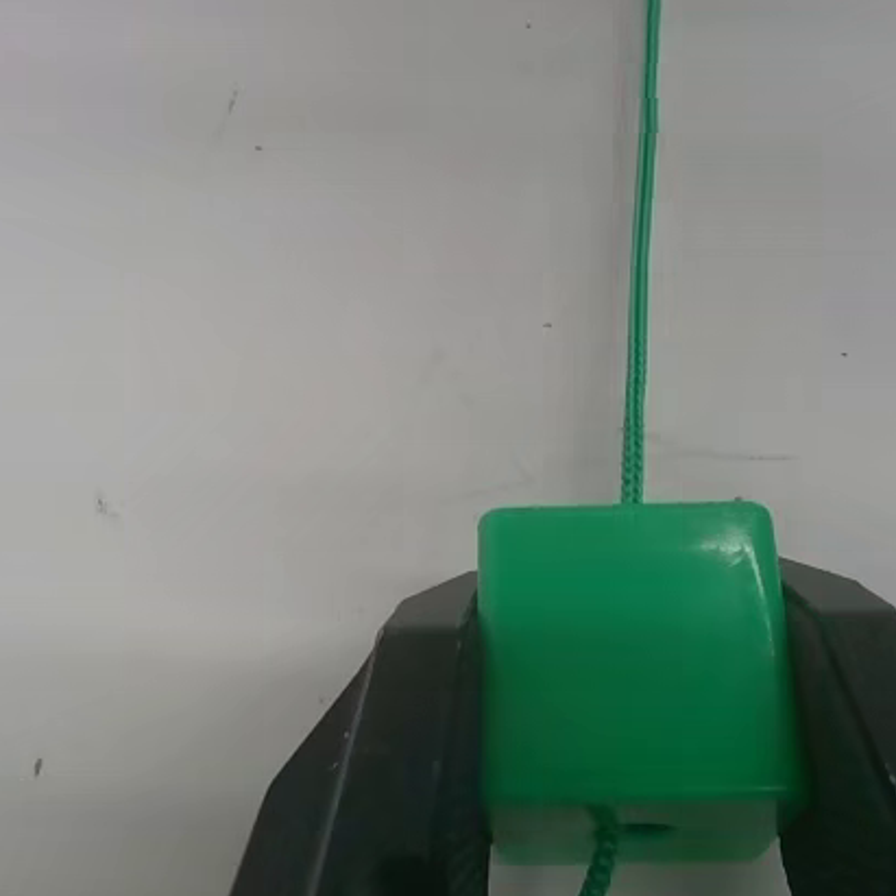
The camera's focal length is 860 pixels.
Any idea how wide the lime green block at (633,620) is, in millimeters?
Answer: around 27 mm
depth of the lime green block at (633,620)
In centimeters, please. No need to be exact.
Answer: around 8 cm
